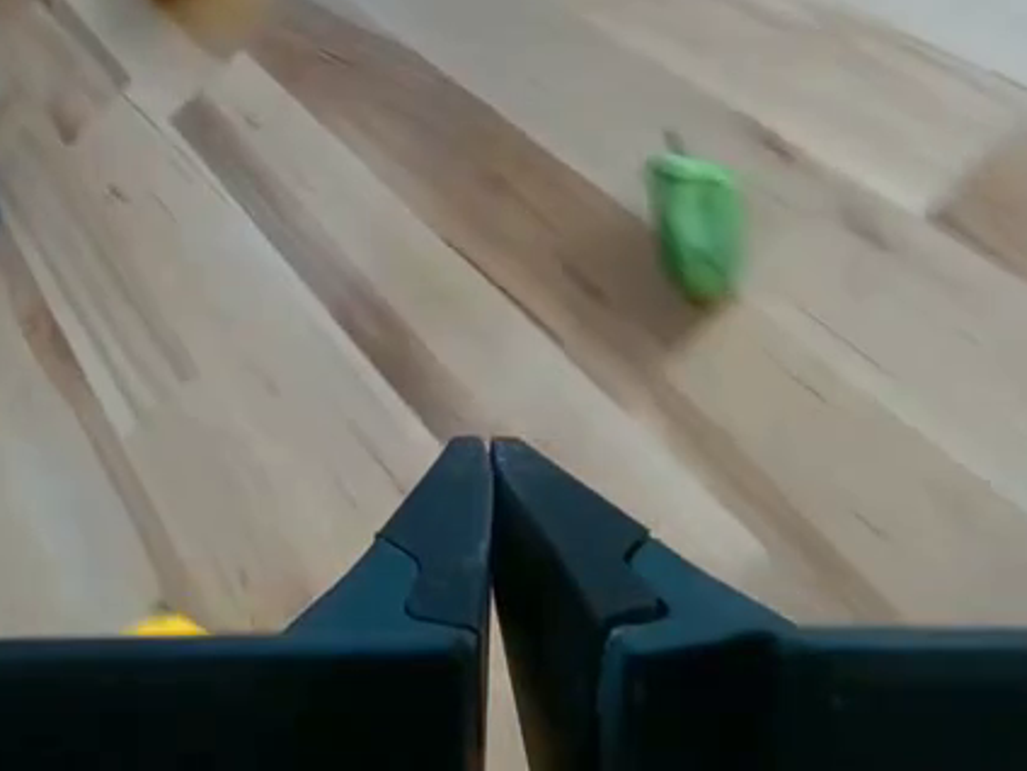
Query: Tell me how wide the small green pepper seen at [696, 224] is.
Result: About 0.022m across.
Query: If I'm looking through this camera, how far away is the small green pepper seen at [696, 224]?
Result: I'd say 0.202m.
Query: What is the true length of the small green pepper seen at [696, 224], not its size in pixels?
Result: It's about 0.041m long.
